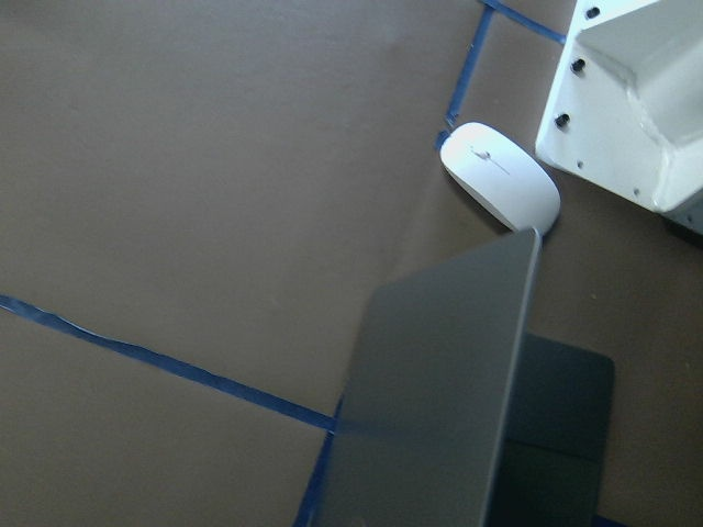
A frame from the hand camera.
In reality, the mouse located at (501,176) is 0.059 m wide.
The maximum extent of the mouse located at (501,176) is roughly 0.112 m.
